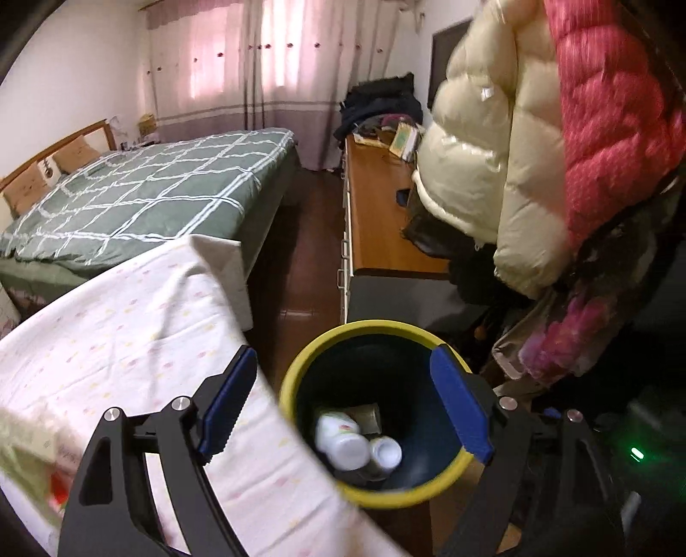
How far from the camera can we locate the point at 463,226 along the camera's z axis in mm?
329

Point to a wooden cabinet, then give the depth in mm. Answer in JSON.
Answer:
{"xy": [377, 232], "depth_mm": 762}

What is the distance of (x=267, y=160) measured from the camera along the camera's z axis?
1.267 meters

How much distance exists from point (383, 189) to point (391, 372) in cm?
82.9

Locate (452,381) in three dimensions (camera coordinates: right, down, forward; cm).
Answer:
(4.4, 3.9, 9.1)

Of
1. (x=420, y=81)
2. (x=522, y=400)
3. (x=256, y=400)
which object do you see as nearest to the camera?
(x=256, y=400)

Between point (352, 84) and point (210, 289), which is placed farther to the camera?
point (352, 84)

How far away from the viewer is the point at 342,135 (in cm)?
206.3

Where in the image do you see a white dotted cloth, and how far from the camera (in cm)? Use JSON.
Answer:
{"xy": [127, 342], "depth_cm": 22.5}

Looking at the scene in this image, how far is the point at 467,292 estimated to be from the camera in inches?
17.76

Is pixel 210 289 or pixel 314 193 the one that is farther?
pixel 314 193

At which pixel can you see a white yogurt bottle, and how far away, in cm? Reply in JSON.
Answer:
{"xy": [340, 442], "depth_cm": 27.7}

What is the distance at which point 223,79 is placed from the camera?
6.606 feet

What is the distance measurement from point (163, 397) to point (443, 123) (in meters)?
0.475

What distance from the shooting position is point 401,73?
205.0cm

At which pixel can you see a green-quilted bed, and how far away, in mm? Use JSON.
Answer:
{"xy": [150, 198], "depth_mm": 907}

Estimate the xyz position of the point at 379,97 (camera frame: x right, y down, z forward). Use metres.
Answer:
(0.353, -1.655, 1.916)

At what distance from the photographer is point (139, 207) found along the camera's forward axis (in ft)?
2.781

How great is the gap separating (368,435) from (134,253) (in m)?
0.781

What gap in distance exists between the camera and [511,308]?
0.431m

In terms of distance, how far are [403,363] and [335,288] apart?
1158mm
